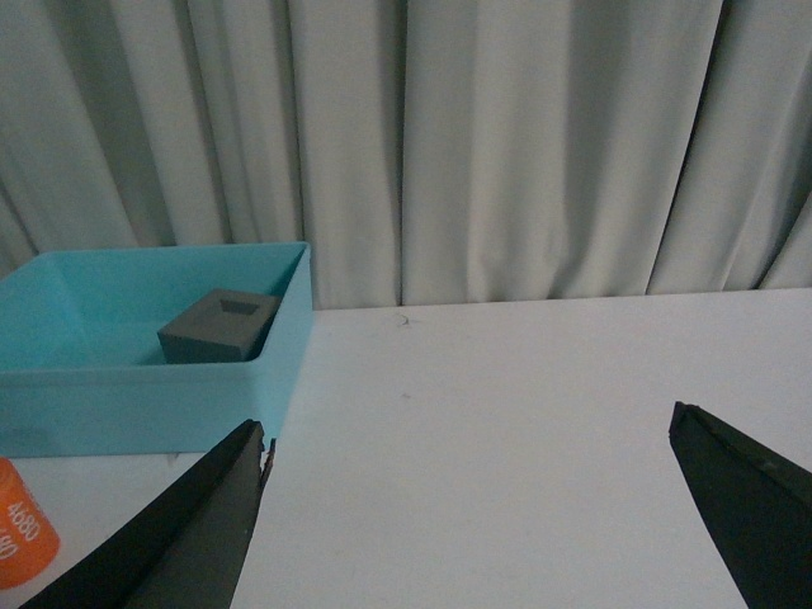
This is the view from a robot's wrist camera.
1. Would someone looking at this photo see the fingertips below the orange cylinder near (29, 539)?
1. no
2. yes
1
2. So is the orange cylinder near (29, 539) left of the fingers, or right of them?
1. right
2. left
2
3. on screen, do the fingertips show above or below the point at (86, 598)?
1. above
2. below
1
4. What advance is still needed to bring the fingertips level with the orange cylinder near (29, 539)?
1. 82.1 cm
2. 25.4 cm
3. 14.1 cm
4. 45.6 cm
3
